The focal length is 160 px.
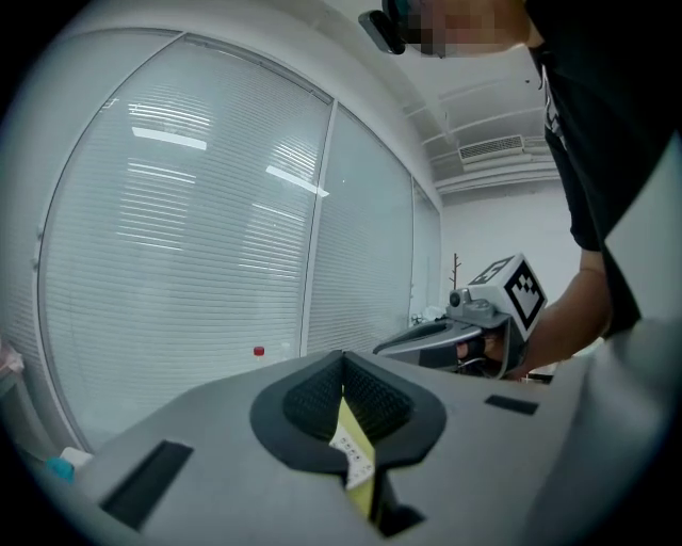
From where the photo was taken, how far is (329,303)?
0.824m

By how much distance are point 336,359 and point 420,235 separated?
1860mm

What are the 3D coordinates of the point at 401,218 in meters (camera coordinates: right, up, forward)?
(0.533, 0.487, 1.360)

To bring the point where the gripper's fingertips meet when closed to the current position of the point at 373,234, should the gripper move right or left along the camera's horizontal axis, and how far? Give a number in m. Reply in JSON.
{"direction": "right", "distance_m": 0.208}

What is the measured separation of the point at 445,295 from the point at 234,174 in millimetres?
2793

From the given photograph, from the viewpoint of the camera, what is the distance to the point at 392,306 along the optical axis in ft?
4.109

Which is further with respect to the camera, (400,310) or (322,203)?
(400,310)

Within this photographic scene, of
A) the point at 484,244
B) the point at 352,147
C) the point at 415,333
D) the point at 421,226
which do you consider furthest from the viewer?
the point at 484,244

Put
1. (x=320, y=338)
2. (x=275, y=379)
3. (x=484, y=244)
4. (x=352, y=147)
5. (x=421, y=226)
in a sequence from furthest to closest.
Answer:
(x=484, y=244) → (x=421, y=226) → (x=352, y=147) → (x=320, y=338) → (x=275, y=379)

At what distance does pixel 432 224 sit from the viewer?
1.980m

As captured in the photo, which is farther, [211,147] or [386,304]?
[386,304]

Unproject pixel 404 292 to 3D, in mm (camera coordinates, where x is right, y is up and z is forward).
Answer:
(565, -188, 1394)

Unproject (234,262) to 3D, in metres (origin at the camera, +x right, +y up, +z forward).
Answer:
(-0.399, 0.034, 0.535)

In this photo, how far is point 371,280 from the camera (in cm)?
106.0

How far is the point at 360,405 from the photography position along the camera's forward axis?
0.077 meters

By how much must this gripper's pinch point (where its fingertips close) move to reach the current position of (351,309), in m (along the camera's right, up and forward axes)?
(0.046, -0.170, 0.822)

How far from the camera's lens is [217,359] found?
476 millimetres

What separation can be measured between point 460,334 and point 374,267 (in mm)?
967

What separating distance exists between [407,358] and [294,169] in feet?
2.768

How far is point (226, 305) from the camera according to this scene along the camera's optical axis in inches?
20.27

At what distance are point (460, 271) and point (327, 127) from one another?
2.532 meters

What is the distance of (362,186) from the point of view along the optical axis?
1003 millimetres

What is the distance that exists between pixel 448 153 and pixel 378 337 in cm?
290.6

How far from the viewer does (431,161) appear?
216.7 centimetres

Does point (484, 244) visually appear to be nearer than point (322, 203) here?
No

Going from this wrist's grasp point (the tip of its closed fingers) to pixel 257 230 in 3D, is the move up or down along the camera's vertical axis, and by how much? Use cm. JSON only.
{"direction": "up", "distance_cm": 21.8}

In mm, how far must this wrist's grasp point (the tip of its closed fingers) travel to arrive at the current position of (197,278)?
610
